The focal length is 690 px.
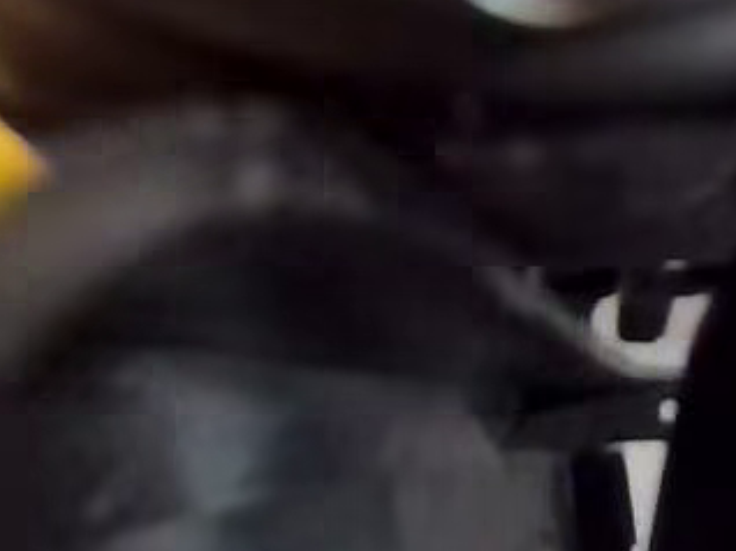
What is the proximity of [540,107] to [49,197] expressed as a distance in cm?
3.2

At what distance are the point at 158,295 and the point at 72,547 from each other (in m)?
0.017

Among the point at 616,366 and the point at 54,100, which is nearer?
the point at 54,100

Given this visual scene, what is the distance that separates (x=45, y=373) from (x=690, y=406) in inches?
1.85

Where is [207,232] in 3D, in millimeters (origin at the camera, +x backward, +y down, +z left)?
(-48, -2, 10)

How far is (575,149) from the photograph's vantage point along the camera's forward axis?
0.179 ft

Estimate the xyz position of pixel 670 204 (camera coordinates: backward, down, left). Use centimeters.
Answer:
(-5.9, -0.6, -2.6)

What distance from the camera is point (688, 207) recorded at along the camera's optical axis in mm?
58

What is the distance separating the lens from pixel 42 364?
4.6 centimetres

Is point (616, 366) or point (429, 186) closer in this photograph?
point (429, 186)

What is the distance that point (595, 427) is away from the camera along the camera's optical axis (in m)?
0.093

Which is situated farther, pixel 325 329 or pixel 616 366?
pixel 616 366

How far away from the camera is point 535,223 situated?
64 mm

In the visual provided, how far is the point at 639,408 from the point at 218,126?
0.228 ft

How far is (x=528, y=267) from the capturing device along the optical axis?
74 mm

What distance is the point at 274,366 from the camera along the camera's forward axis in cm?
5.8

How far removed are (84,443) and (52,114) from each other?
0.095 feet

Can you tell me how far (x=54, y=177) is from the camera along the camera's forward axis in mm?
48

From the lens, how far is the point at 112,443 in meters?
0.047

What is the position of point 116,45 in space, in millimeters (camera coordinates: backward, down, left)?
(-57, -15, 17)
